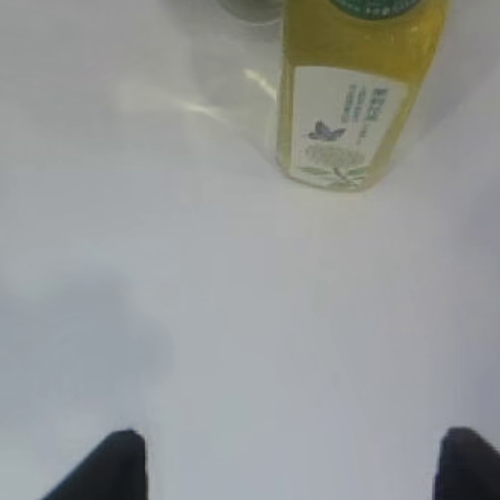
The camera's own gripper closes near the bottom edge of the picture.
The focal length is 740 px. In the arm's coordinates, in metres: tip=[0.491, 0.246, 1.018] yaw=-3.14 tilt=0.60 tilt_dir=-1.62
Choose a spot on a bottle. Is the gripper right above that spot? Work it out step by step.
Bottle: pixel (364, 14)
Spot straight below the gripper: (264, 466)
Gap right in the image ~ 0.028 m
Gap up in the image ~ 0.148 m
Image right, in the arm's axes = (cos(yaw), sin(yaw)) = (cos(-3.14), sin(-3.14)) = (-1.000, -0.002)
Image up, in the arm's axes = (-sin(yaw), cos(yaw)) = (0.002, -1.000)
Move = gap right * image right + gap up * image up = 0.028 * (-1.000, -0.002) + 0.148 * (0.002, -1.000) = (-0.028, -0.148) m
New position = tip + move = (0.491, 0.246) + (-0.028, -0.148) = (0.463, 0.098) m
Distance to move = sqrt((-0.028)**2 + (-0.148)**2) = 0.151 m
Lined up (within 0.02 m)? 0.151 >= 0.02, so no
